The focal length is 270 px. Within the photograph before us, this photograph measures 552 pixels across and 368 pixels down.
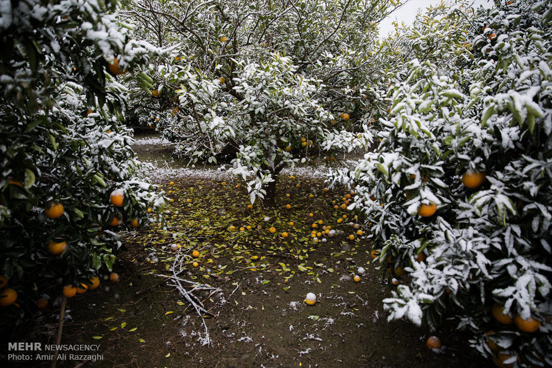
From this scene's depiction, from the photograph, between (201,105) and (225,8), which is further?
(225,8)

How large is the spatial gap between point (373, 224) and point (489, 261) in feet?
3.27

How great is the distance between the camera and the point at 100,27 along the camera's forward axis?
118 centimetres

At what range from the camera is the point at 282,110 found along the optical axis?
3127mm

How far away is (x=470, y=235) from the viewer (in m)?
1.34

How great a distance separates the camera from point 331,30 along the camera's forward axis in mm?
4188

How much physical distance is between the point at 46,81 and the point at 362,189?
2.14 m

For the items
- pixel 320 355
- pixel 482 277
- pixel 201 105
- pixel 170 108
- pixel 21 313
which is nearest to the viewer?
pixel 482 277

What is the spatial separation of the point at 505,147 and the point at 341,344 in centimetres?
175

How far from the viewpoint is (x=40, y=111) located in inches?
76.0

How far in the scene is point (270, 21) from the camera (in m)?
3.97

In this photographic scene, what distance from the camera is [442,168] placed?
66.9 inches

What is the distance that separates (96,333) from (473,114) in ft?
10.6

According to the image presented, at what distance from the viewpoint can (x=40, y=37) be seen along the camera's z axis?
4.10 ft

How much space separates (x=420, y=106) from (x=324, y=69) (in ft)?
8.93

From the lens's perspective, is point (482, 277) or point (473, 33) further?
point (473, 33)

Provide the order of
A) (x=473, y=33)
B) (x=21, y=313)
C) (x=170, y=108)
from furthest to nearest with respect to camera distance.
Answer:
(x=170, y=108) → (x=473, y=33) → (x=21, y=313)

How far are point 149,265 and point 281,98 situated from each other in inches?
91.1

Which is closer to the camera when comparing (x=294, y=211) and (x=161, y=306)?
(x=161, y=306)

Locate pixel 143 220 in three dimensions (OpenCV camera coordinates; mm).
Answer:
(-1251, 345, 2549)

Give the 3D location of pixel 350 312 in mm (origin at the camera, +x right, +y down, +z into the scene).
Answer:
(663, 1143, 2404)

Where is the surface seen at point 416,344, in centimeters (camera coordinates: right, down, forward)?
(108, 124, 208)

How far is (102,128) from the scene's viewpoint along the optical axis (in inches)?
84.4
